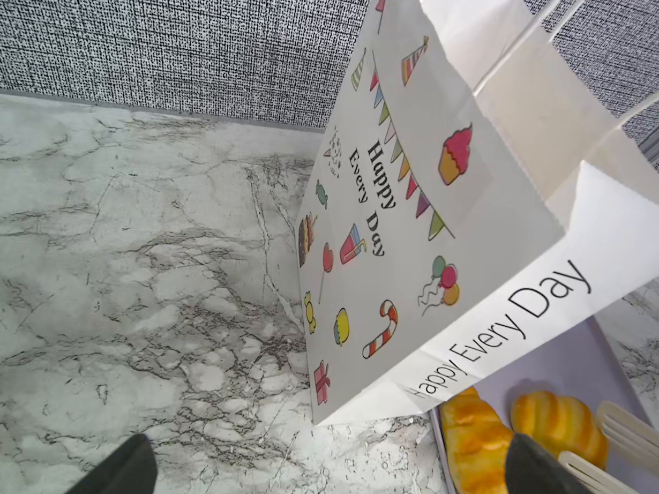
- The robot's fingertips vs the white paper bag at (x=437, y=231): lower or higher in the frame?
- Lower.
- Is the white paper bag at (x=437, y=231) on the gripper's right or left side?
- Right.
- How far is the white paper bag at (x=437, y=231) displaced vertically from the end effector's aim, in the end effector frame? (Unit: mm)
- Up: 20mm.
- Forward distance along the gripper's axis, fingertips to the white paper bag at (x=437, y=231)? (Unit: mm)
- 90mm.
